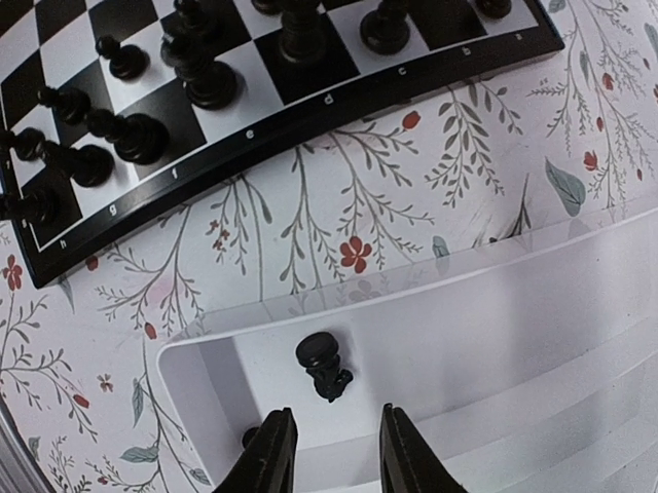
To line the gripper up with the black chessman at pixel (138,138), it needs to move 7.1 centimeters to the left.
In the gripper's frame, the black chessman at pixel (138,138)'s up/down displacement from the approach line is 7.5 centimeters up.
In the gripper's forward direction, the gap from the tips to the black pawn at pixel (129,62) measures 6.8 centimeters.
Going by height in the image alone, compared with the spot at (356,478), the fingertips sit higher.
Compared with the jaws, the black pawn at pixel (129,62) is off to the left.
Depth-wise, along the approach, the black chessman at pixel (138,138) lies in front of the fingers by 5.4 centimeters.
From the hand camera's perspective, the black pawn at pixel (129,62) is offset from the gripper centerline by 10.5 centimeters up.
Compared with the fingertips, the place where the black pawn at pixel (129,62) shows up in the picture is higher.
